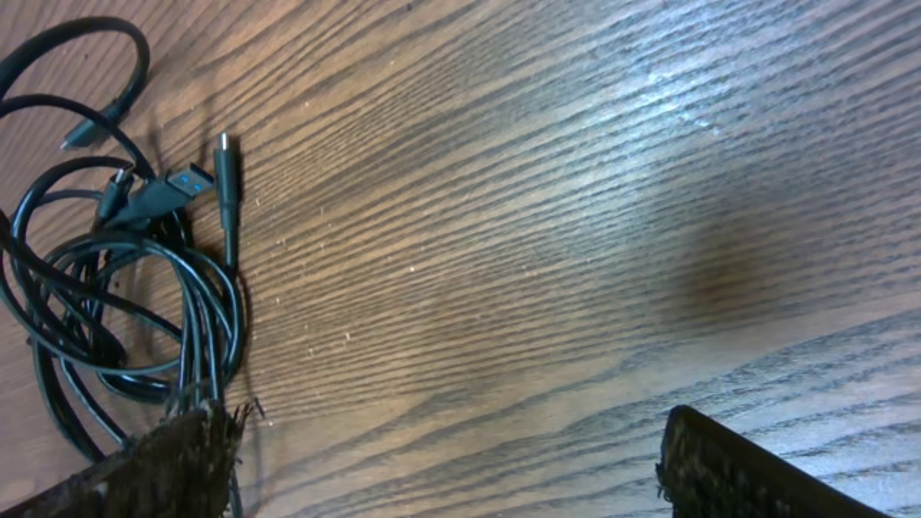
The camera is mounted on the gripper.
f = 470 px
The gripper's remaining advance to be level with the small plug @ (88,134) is 0.171m.
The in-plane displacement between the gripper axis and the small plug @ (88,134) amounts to 0.192m to the left and 0.029m up.
